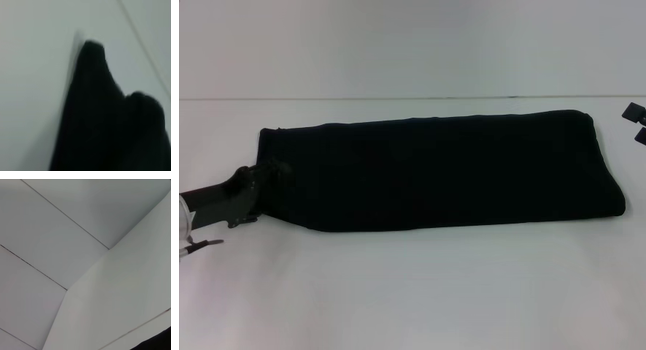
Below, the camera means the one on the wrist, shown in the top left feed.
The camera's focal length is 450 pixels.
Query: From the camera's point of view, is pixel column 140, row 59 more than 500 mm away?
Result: no
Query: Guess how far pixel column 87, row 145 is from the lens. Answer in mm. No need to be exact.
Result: 233
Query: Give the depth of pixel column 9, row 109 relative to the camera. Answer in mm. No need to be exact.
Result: 194
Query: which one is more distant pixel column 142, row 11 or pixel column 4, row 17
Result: pixel column 142, row 11
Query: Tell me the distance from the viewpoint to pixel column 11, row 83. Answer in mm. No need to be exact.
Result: 200
